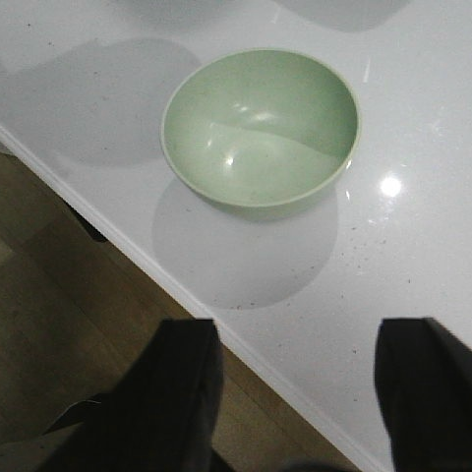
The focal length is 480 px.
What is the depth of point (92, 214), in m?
0.362
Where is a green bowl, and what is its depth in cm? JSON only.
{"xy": [261, 125], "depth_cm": 37.0}
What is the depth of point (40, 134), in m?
0.397
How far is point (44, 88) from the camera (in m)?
0.420
